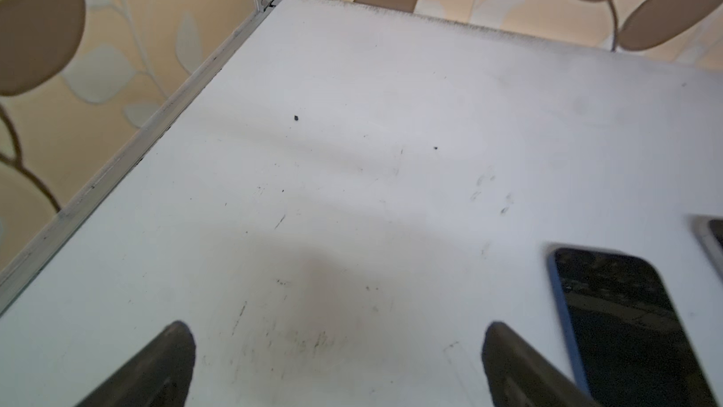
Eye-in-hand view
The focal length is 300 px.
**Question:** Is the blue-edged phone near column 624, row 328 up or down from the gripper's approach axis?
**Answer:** down

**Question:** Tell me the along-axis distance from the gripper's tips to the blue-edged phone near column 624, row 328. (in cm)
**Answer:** 6.1

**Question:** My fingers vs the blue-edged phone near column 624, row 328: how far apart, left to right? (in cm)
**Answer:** right: 18.1

